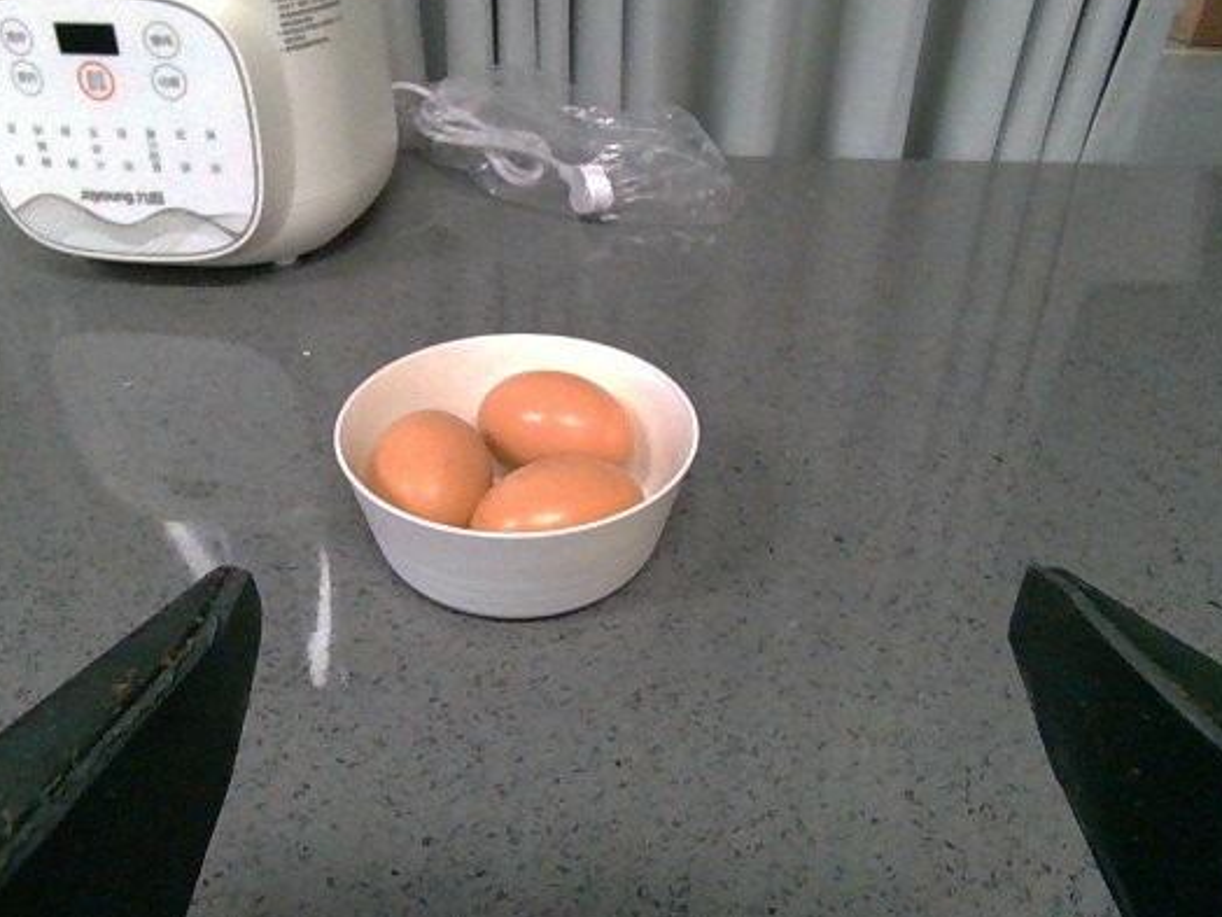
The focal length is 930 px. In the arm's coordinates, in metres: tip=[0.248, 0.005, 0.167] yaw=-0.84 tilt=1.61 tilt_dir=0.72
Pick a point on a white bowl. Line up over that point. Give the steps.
White bowl: pixel (516, 565)
Spot straight below the gripper: below the image
Error right in the image ≈ -0.017 m
Error up in the image ≈ 0.134 m
Image right, in the arm's axes = (cos(yaw), sin(yaw)) = (cos(-0.84), sin(-0.84)) = (0.667, -0.745)
Image up, in the arm's axes = (-sin(yaw), cos(yaw)) = (0.745, 0.667)
Move = error right × image right + error up × image up = -0.017 × (0.667, -0.745) + 0.134 × (0.745, 0.667) = (0.088, 0.102) m
Goal = tip + move = (0.248, 0.005) + (0.088, 0.102) = (0.336, 0.107) m
Length of the move = √(0.088² + 0.102²) = 0.135 m
Lined up to begin with (within 0.02 m)? 0.135 ≥ 0.02, so no
